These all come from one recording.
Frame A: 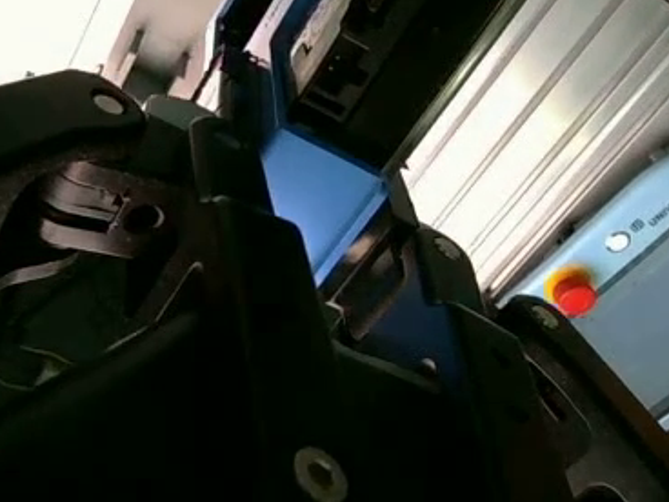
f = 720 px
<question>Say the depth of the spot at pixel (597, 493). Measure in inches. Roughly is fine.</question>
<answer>About 4 in</answer>
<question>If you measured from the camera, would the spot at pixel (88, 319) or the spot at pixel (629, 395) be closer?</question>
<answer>The spot at pixel (629, 395)</answer>
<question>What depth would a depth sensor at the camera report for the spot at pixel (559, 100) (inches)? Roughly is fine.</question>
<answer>About 21 in</answer>
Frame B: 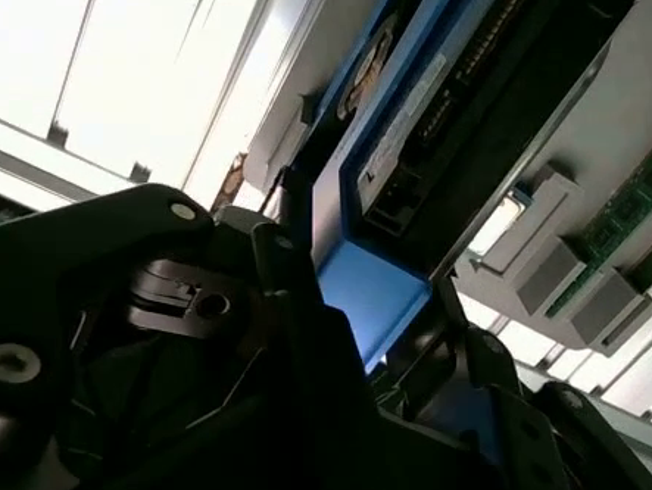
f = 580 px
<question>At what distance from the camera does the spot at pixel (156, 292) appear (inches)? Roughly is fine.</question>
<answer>About 4 in</answer>
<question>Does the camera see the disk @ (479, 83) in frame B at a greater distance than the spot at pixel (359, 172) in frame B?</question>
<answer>No</answer>
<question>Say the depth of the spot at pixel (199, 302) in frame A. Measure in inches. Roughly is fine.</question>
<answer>About 3 in</answer>
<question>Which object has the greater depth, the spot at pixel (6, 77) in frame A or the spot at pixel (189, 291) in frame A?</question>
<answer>The spot at pixel (6, 77) in frame A</answer>
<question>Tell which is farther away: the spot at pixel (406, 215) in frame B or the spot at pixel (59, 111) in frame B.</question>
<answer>The spot at pixel (59, 111) in frame B</answer>
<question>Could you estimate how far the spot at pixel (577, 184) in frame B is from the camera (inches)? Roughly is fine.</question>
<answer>About 11 in</answer>
